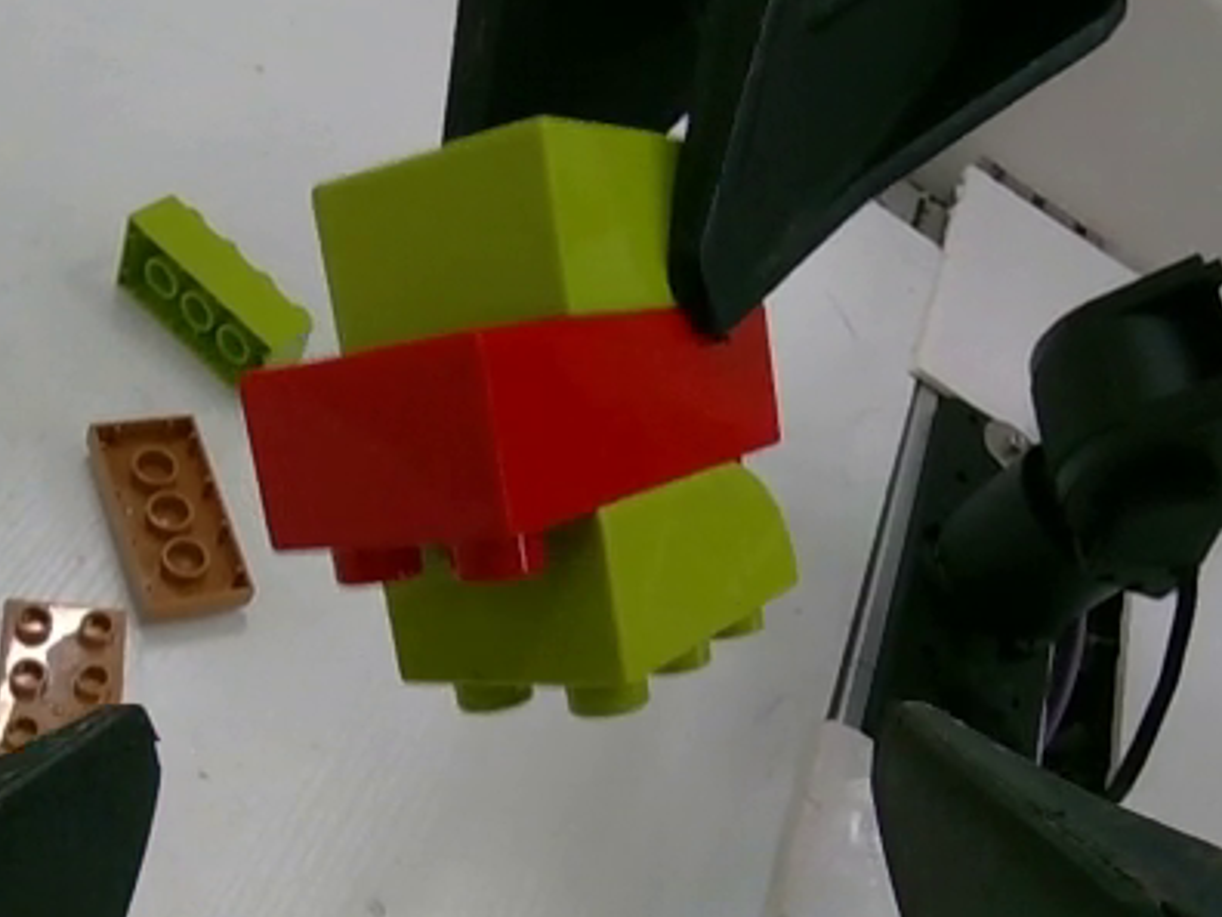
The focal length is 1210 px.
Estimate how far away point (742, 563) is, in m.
0.15
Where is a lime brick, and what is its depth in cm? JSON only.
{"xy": [532, 217], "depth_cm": 12.0}
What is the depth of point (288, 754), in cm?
34.5
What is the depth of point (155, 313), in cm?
39.8
